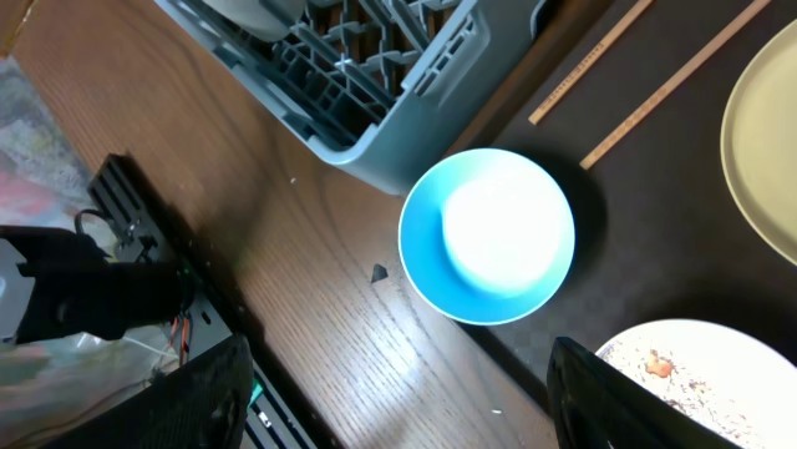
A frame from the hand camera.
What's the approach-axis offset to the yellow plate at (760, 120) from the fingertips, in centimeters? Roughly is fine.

It's 19 centimeters.

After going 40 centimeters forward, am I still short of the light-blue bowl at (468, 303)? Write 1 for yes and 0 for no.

0

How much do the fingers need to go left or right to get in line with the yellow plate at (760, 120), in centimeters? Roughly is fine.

Roughly 23 centimeters right for the yellow plate at (760, 120).

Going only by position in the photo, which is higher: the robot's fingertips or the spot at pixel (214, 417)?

The robot's fingertips are higher in the photo.

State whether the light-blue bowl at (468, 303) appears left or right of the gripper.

For the light-blue bowl at (468, 303), it's right.

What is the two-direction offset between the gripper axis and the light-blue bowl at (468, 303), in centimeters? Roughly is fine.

The sideways and vertical offset from the gripper's axis to the light-blue bowl at (468, 303) is 5 centimeters right and 11 centimeters down.

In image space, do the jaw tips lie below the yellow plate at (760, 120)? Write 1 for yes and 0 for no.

1.

